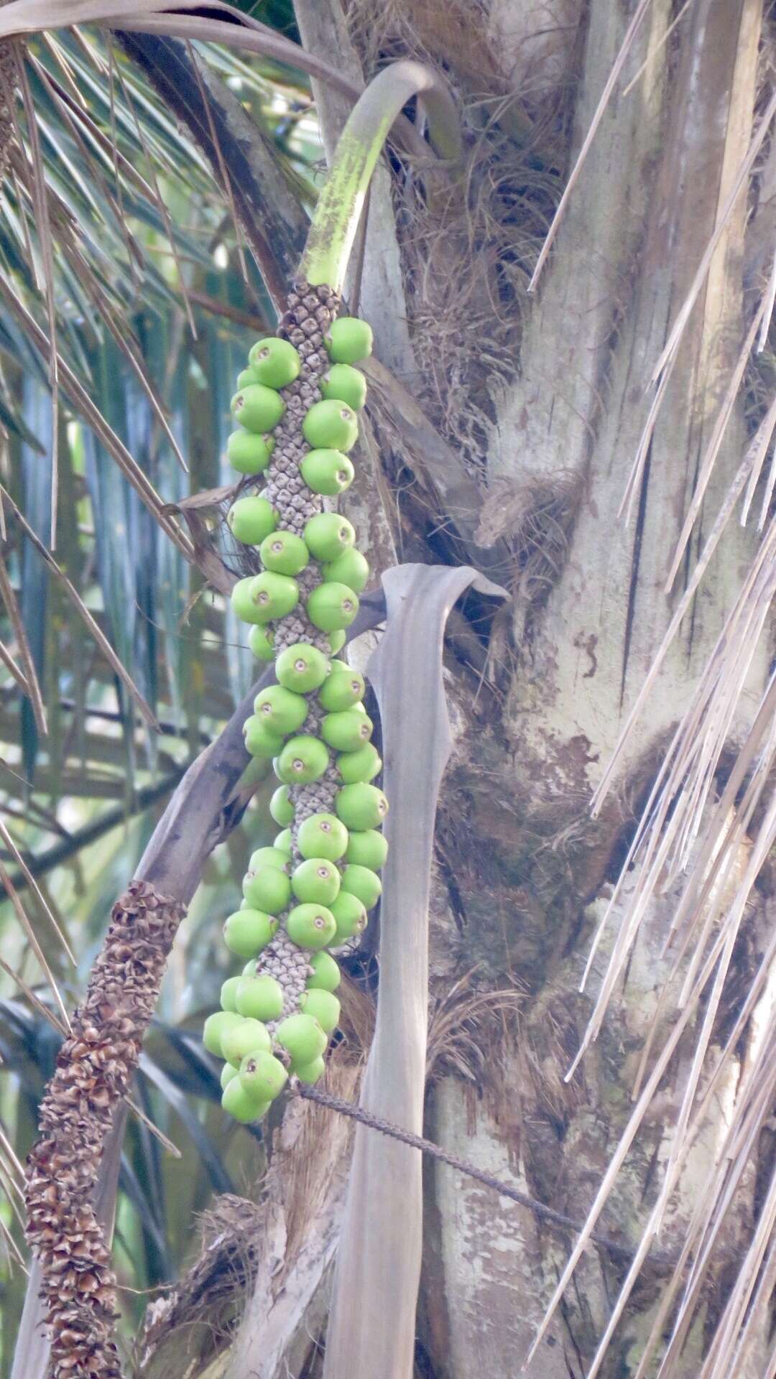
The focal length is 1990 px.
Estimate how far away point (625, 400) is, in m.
1.800
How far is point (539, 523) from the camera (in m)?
1.819
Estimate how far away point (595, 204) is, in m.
1.800
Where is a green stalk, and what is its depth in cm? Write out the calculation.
Location: (363, 161)
Opposite edges: (305, 280), (427, 68)
Span in pixels = sqrt((427 - 305)**2 + (280 - 68)**2) = 245 px
Real span ~ 19.2 cm
Depth = focal length * real span / span in pixels = 1990 * 19.2 / 245 = 156.0 cm
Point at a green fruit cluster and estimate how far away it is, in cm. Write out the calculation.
Location: (337, 742)
Opposite edges: (260, 1117), (343, 317)
Span in pixels = sqrt((343 - 260)**2 + (1117 - 317)**2) = 804 px
Real span ~ 61.3 cm
Depth = focal length * real span / span in pixels = 1990 * 61.3 / 804 = 151.7 cm
